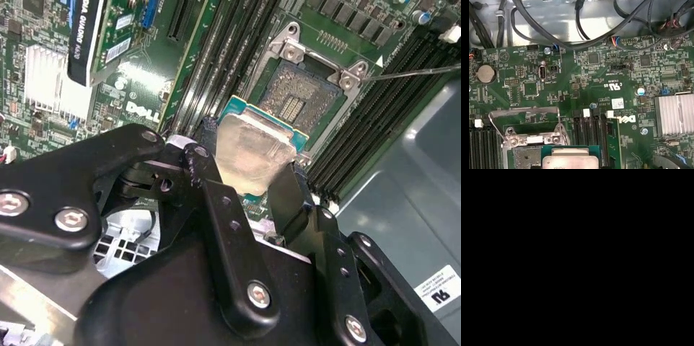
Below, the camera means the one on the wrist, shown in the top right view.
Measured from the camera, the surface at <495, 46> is 0.249 metres away.
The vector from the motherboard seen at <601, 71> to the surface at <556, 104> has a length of 0.064 metres.
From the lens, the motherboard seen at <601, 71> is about 0.238 metres away.
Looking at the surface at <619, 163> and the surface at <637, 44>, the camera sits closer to the surface at <619, 163>.
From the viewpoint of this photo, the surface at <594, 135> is 0.225 metres away.
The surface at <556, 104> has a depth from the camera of 0.230 metres.
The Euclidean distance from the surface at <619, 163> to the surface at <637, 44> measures 0.132 metres.
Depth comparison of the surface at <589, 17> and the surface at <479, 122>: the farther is the surface at <589, 17>.
